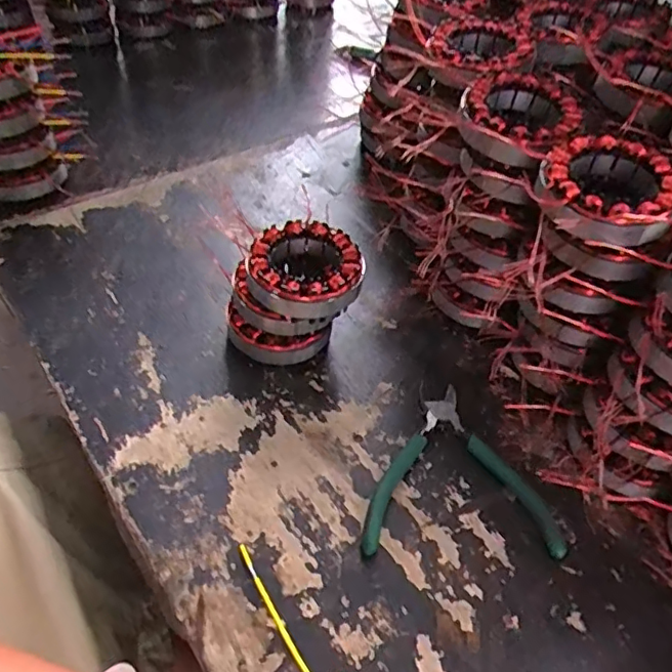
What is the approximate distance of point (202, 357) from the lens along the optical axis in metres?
0.477

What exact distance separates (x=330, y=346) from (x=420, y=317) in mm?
89

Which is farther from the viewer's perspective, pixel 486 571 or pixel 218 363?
pixel 218 363

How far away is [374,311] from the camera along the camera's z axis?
53.3 cm

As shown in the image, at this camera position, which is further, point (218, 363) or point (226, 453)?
point (218, 363)

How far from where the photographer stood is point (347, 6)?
1023 mm

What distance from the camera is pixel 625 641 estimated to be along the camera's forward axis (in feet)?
1.146

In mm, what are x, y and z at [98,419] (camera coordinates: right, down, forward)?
(-175, 62, 426)

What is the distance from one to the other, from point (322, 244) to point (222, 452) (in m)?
0.177

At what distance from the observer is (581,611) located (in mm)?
361

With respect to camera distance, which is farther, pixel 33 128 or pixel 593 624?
pixel 33 128

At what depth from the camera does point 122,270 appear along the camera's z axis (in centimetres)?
53.8

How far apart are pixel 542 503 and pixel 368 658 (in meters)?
0.165

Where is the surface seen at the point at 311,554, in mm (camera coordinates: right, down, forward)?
(-15, 141, 371)

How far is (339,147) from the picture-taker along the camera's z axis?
2.298 ft

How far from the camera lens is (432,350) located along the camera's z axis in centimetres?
50.0

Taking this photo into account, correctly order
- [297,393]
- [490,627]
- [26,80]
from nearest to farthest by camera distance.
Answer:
[490,627]
[297,393]
[26,80]

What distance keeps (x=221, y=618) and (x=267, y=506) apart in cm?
7.5

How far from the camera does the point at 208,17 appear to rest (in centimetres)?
89.4

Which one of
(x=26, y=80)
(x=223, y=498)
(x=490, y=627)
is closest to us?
(x=490, y=627)

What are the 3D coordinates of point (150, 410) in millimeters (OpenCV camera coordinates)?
(-141, 56, 437)

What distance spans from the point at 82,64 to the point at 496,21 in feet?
1.375

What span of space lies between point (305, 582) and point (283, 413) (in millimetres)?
130
